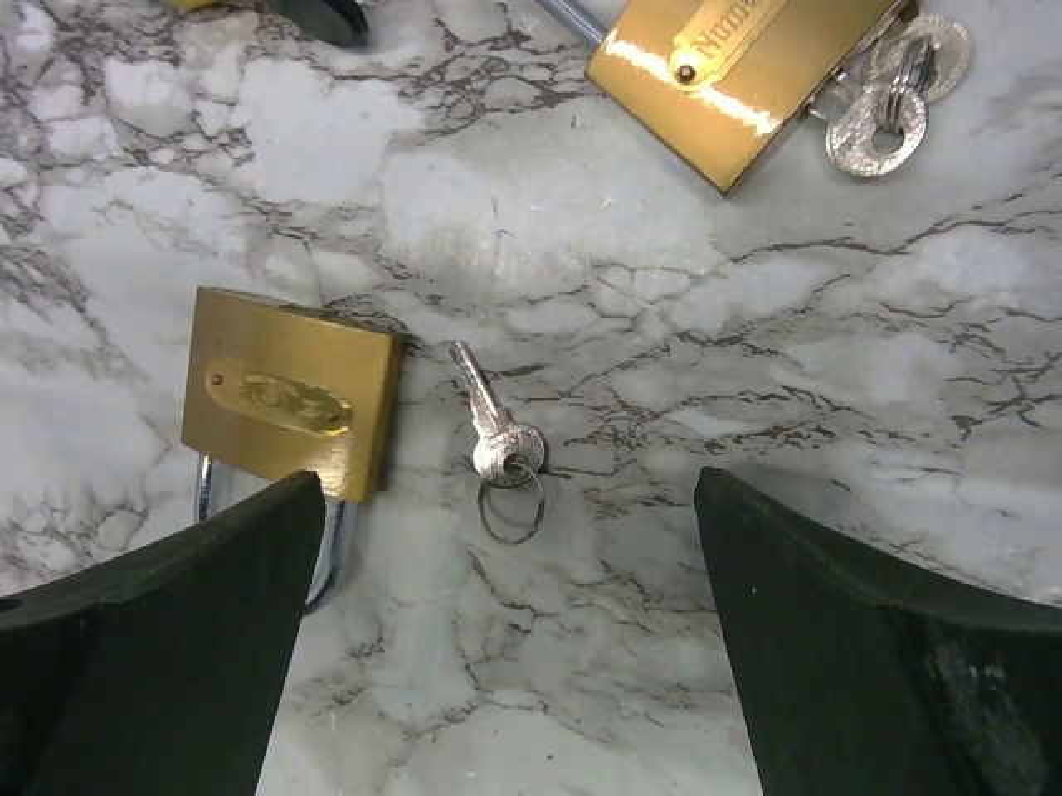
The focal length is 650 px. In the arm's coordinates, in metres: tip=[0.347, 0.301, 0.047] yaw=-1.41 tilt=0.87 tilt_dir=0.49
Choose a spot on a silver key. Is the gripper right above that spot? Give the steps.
Silver key: at (506, 440)
Going straight down, the gripper lands at: (552, 466)
Gap right in the picture ≈ -0.013 m
Gap up in the picture ≈ 0.007 m
Picture right, in the arm's axes = (cos(yaw), sin(yaw)) = (cos(-1.41), sin(-1.41)) = (0.160, -0.987)
Picture up, in the arm's axes = (-sin(yaw), cos(yaw)) = (0.987, 0.160)
Move = gap right × picture right + gap up × picture up = -0.013 × (0.160, -0.987) + 0.007 × (0.987, 0.160) = (0.005, 0.014) m
Goal = tip + move = (0.347, 0.301) + (0.005, 0.014) = (0.352, 0.315) m
Length of the move = √(0.005² + 0.014²) = 0.015 m
Lined up (within 0.02 m)? 0.015 < 0.02, so yes
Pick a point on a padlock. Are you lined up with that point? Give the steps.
Padlock: at (292, 385)
Going straight down, the gripper lands at: (552, 466)
Gap right in the picture ≈ -0.071 m
Gap up in the picture ≈ 0.023 m
Picture right, in the arm's axes = (cos(yaw), sin(yaw)) = (cos(-1.41), sin(-1.41)) = (0.160, -0.987)
Picture up, in the arm's axes = (-sin(yaw), cos(yaw)) = (0.987, 0.160)
Move = gap right × picture right + gap up × picture up = -0.071 × (0.160, -0.987) + 0.023 × (0.987, 0.160) = (0.011, 0.074) m
Goal = tip + move = (0.347, 0.301) + (0.011, 0.074) = (0.358, 0.375) m
Length of the move = √(0.011² + 0.074²) = 0.075 m
Lined up (within 0.02 m)? 0.075 ≥ 0.02, so no
